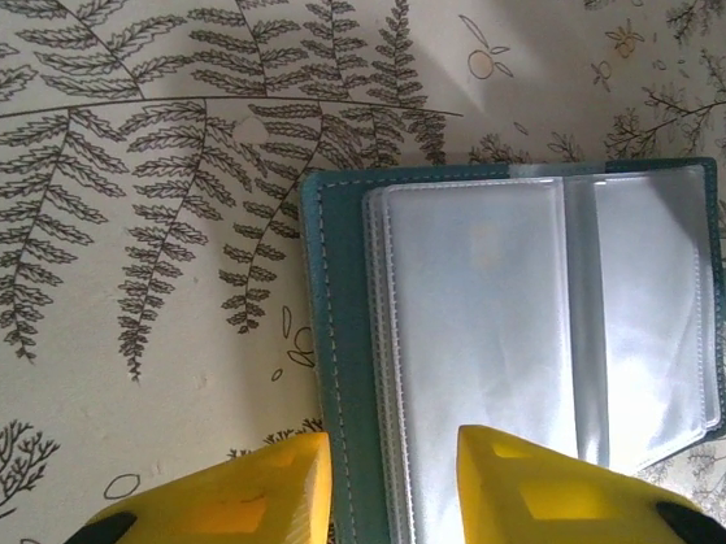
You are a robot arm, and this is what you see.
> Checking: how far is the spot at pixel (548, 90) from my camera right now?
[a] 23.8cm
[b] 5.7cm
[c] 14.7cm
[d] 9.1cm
[c] 14.7cm
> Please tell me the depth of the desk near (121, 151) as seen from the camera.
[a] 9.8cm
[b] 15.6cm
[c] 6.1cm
[a] 9.8cm
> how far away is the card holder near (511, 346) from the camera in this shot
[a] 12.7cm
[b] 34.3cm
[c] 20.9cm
[a] 12.7cm
